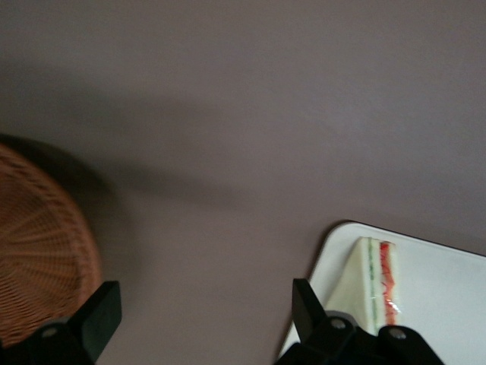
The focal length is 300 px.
Determine the lateral and vertical displacement of the end effector required to align it with the tray at x=447, y=297 in the end effector's frame.
A) 30 centimeters left / 14 centimeters down
B) 30 centimeters left / 14 centimeters up
C) 30 centimeters right / 14 centimeters down
D) 30 centimeters right / 14 centimeters up
C
What's the offset between my fingertips and the sandwich at x=371, y=281, per axis of my own frame?
A) 17 centimeters left / 10 centimeters up / 18 centimeters forward
B) 17 centimeters right / 10 centimeters down / 18 centimeters forward
C) 17 centimeters right / 10 centimeters up / 18 centimeters forward
D) 17 centimeters left / 10 centimeters down / 18 centimeters forward
B
Still short of the tray at x=447, y=297 after the jaws advance 9.3 centimeters straight ahead?
A) Yes
B) No
A
